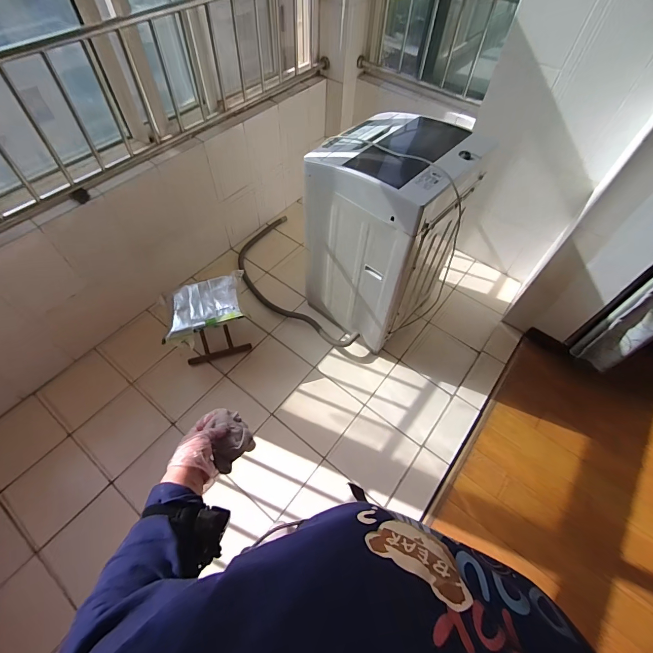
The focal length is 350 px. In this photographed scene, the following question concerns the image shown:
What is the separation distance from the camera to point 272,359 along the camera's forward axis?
1.723 meters

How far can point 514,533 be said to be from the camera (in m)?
1.270

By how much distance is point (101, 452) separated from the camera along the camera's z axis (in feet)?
4.813

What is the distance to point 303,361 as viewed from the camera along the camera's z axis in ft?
5.597

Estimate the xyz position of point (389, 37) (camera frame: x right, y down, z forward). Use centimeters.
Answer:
(34.2, -156.6, 189.1)

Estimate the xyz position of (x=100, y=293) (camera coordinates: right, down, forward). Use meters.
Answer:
(-1.048, -0.154, 1.618)

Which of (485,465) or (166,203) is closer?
(485,465)

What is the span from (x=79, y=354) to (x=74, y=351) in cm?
3.4

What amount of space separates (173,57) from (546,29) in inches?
56.47

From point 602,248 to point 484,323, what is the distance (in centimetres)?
63.7

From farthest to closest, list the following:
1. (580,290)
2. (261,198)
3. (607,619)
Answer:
1. (261,198)
2. (580,290)
3. (607,619)

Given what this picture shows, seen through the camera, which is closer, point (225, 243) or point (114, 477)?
point (114, 477)

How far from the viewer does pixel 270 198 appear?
218.6 cm

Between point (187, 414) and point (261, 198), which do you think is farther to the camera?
point (261, 198)

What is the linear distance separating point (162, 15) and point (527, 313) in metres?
1.993

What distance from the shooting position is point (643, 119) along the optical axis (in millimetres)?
1304

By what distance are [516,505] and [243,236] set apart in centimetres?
193.3

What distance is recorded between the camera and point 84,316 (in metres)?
1.615

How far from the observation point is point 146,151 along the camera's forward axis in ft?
4.786

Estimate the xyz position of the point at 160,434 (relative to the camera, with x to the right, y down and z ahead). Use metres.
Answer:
(-0.709, 0.461, 1.496)

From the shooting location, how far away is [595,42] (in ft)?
4.279

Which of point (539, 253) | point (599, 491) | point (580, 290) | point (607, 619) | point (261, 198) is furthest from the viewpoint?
point (261, 198)

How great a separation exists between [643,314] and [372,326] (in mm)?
1047
